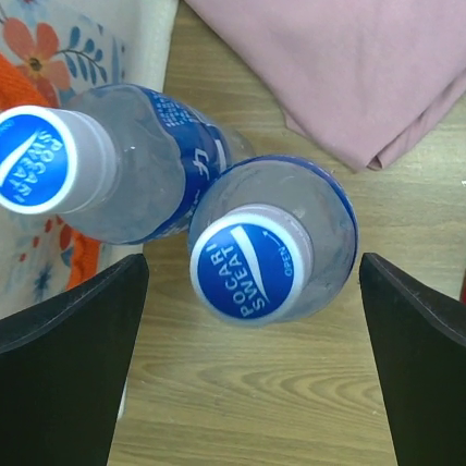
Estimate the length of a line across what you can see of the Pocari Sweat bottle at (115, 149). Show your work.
True size ≈ 5.7 cm
Edges: (87, 236), (137, 86)
Size in the image = √((137 − 87)² + (236 − 86)²) = 158 px
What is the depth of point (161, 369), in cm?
33.6
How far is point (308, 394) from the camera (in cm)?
32.0
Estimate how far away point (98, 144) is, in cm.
12.1
